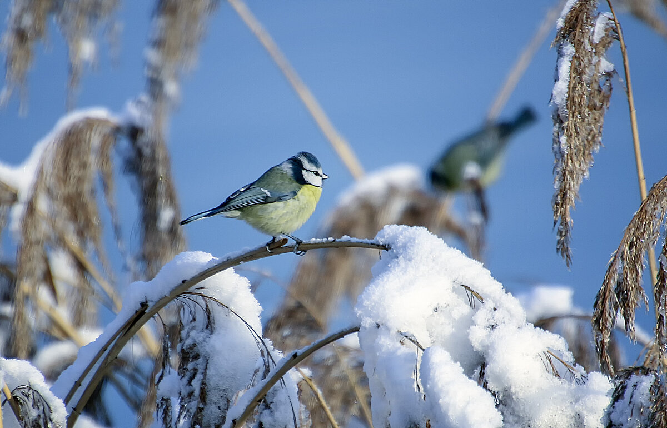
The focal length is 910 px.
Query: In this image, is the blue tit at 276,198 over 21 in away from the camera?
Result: yes
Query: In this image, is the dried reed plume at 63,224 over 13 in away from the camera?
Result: yes
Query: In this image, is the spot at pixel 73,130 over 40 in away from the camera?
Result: no
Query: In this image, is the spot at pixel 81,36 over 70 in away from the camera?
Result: no
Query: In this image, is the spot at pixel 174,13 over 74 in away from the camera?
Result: no
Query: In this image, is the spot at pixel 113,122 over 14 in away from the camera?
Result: yes
